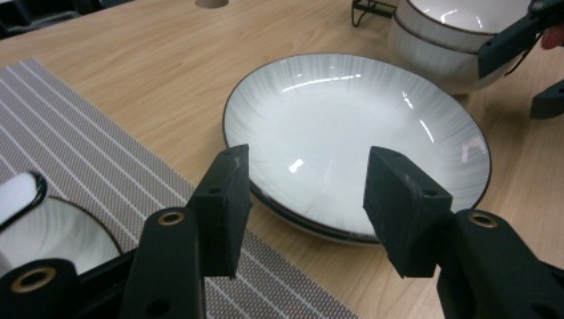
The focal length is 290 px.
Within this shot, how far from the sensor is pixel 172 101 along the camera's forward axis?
27.0cm

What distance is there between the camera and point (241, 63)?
1.048ft

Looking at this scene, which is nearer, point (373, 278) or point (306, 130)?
point (373, 278)

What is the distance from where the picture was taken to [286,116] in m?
0.24

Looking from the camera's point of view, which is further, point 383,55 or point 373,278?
point 383,55

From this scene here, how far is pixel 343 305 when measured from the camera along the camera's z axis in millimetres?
159

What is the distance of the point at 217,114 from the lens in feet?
0.85

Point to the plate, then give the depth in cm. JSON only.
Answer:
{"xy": [353, 125], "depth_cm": 24.2}

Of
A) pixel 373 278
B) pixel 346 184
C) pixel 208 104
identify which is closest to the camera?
pixel 373 278

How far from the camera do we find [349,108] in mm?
254

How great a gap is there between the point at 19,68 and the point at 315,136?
0.32 meters

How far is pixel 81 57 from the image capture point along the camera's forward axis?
315 mm

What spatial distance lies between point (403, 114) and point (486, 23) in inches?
4.39

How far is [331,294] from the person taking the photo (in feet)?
0.53

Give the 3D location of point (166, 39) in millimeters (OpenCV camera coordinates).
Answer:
(-140, -147, 349)

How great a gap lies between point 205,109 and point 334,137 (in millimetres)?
120

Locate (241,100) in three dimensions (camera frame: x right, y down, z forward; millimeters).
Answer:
(-30, -45, 216)

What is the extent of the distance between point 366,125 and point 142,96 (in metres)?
0.21
